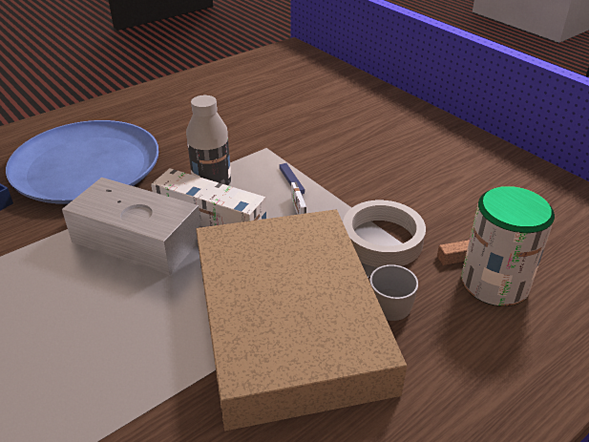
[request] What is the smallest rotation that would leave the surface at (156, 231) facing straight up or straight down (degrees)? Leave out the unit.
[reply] 0
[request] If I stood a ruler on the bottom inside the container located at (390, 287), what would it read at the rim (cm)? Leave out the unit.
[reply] 3.2
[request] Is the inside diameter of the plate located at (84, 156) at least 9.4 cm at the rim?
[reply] Yes.
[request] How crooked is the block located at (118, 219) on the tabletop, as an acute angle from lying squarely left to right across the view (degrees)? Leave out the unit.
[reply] 24
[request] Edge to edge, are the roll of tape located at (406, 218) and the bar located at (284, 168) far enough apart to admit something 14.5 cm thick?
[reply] No.
